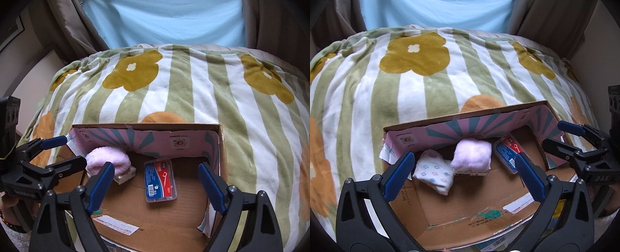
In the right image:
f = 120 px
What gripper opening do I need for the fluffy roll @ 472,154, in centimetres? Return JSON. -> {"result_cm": 6.1}
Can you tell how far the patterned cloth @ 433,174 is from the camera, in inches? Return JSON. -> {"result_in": 6.9}
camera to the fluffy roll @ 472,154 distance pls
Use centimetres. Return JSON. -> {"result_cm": 17.8}
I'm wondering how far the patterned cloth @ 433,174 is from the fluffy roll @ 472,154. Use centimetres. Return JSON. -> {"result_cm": 7.1}
